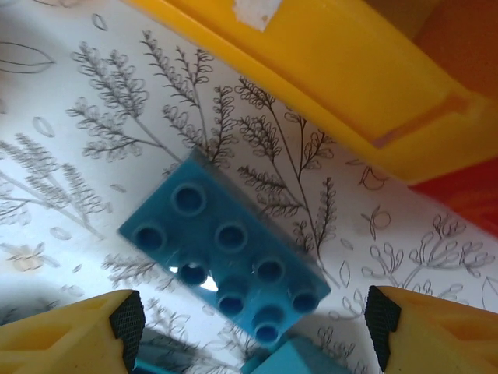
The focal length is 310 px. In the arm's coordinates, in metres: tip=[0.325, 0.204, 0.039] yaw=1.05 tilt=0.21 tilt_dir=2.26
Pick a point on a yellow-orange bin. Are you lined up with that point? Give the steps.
Yellow-orange bin: pixel (349, 70)
Where the gripper would land: (254, 297)
Offset right in the picture ~ 0.019 m
Offset up in the picture ~ 0.065 m
Picture right, in the arm's axes = (cos(yaw), sin(yaw)) = (cos(1.05), sin(1.05)) = (0.498, 0.867)
Picture up, in the arm's axes = (-sin(yaw), cos(yaw)) = (-0.867, 0.498)
Move = offset right * picture right + offset up * picture up = 0.019 * (0.498, 0.867) + 0.065 * (-0.867, 0.498) = (-0.047, 0.049) m
New position = tip + move = (0.325, 0.204) + (-0.047, 0.049) = (0.278, 0.253) m
Length of the move = sqrt((-0.047)**2 + 0.049**2) = 0.068 m
Lined up (within 0.02 m)? 0.068 >= 0.02, so no
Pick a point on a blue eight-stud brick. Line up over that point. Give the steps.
Blue eight-stud brick: pixel (222, 262)
Where the gripper would land: (254, 297)
Offset right in the picture ~ -0.010 m
Offset up in the picture ~ 0.013 m
Picture right, in the arm's axes = (cos(yaw), sin(yaw)) = (cos(1.05), sin(1.05)) = (0.498, 0.867)
Picture up, in the arm's axes = (-sin(yaw), cos(yaw)) = (-0.867, 0.498)
Move = offset right * picture right + offset up * picture up = -0.010 * (0.498, 0.867) + 0.013 * (-0.867, 0.498) = (-0.016, -0.002) m
New position = tip + move = (0.325, 0.204) + (-0.016, -0.002) = (0.309, 0.202) m
Length of the move = sqrt((-0.016)**2 + (-0.002)**2) = 0.016 m
Lined up to begin with (within 0.02 m)? 0.016 < 0.02, so yes
